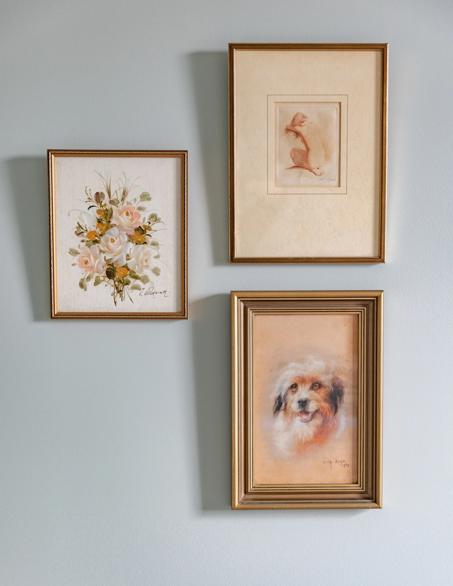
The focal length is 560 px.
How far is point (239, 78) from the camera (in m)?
0.903
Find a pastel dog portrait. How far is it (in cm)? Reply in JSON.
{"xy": [304, 398], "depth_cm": 92.7}
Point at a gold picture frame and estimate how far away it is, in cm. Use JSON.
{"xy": [253, 400], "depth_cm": 92.5}
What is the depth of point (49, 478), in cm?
93.0
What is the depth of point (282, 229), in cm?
91.6
